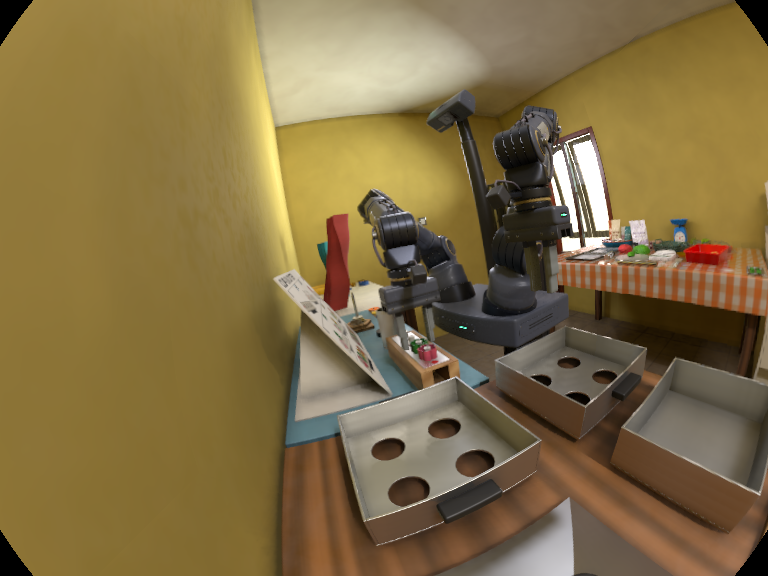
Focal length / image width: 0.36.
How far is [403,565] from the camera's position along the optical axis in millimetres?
160

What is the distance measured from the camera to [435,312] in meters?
0.926

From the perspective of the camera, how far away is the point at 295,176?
236.7 centimetres

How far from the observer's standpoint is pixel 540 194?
33.8 cm

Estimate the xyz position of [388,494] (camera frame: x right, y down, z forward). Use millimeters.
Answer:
(5, 245, 260)

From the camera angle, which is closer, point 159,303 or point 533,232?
point 159,303

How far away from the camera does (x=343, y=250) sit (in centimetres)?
142.5

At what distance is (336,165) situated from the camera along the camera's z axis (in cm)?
245.7

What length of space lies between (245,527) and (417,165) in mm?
2967

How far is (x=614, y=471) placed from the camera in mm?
178

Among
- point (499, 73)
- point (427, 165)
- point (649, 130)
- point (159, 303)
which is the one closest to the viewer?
point (159, 303)

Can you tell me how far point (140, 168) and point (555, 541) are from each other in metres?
0.453

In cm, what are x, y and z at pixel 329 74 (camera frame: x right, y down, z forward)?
(-41.8, -163.9, 162.5)

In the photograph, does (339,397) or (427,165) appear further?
(427,165)

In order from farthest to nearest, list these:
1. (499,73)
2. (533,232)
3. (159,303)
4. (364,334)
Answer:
(499,73) → (364,334) → (533,232) → (159,303)

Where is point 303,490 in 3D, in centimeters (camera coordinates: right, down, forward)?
(-10.5, 26.5, 27.8)

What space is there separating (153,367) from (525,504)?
0.357 meters

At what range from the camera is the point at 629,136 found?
54.90 inches

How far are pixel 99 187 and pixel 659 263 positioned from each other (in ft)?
6.436

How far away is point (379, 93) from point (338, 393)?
2530 mm

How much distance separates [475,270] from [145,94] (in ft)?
10.143

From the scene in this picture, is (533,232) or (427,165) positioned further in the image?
(427,165)

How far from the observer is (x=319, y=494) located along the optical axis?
27.1 cm
